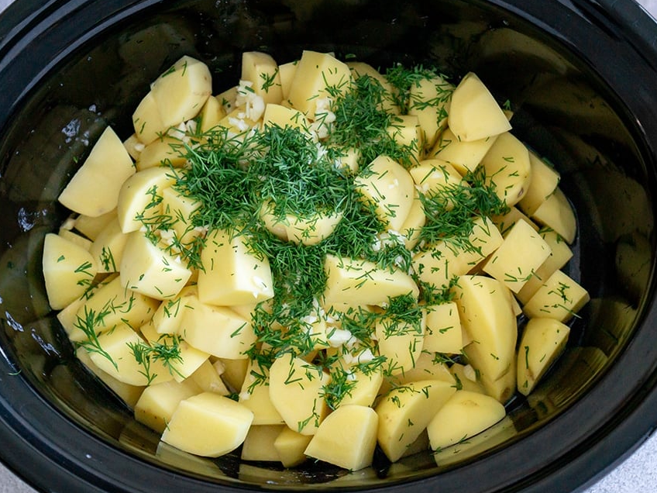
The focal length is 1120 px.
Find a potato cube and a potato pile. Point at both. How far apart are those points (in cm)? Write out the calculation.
Potato cube: at (208, 425), depth ≈ 46.7 cm
Potato pile: at (314, 263), depth ≈ 48.2 cm
Offset across the image ≈ 8.1 cm
Depth offset = 48.2 - 46.7 = 1.5 cm
Total distance = √(offset across the image² + depth offset²) = √(8.1² + 1.5²) = 8.2 cm
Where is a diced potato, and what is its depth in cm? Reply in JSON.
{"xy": [489, 332], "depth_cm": 48.0}
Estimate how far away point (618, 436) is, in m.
0.421
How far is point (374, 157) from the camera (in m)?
0.497
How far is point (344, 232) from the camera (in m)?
0.487
